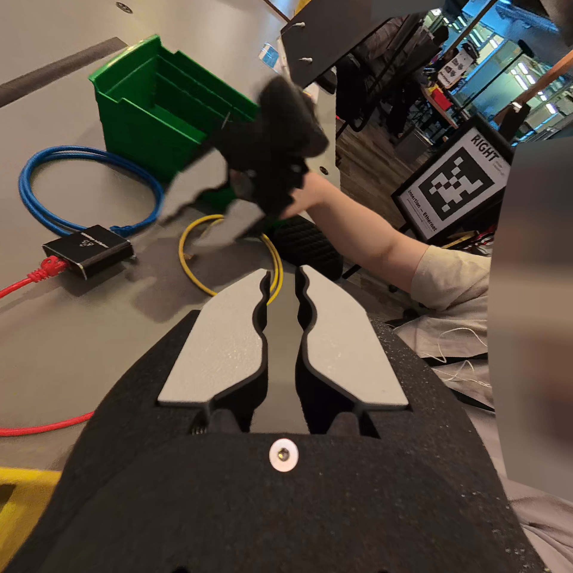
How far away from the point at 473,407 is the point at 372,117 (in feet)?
15.772

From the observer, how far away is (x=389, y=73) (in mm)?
1712

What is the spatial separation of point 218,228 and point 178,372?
7.64 inches

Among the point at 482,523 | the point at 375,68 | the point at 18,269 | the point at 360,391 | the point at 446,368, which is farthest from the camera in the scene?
the point at 375,68

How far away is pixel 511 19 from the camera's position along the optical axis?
428.4cm

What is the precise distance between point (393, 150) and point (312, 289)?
4.580 m

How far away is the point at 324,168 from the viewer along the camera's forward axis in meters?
0.728

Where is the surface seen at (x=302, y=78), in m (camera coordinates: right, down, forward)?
(0.045, -0.579, 0.670)

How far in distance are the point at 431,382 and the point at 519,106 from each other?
16.989 feet

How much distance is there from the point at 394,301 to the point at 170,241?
1926 millimetres

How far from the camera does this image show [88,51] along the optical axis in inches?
17.12

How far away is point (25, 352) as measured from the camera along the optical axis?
0.223 m

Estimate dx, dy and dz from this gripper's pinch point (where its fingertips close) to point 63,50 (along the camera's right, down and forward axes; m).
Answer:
(-0.375, -0.390, 0.262)

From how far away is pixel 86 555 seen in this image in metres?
0.037

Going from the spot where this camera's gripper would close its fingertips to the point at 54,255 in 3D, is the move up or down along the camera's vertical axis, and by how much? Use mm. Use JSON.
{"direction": "up", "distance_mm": 23}

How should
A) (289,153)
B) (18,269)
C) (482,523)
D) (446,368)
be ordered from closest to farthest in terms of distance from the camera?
(482,523)
(289,153)
(18,269)
(446,368)

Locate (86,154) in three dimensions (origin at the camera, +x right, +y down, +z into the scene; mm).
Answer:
(-281, -186, 338)

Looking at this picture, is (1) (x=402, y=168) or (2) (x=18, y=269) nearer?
(2) (x=18, y=269)

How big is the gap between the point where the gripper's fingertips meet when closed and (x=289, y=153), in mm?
140

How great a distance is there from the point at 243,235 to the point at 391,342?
0.196m

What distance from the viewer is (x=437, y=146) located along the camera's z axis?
4.975 metres

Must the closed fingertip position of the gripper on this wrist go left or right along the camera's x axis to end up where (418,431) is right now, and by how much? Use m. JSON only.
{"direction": "right", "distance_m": 0.033}

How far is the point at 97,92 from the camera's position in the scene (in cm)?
28.7

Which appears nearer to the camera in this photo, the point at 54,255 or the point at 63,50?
the point at 54,255

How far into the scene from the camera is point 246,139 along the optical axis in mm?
221

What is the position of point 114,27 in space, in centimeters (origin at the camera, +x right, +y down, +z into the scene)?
(-36.2, -54.4, 50.5)
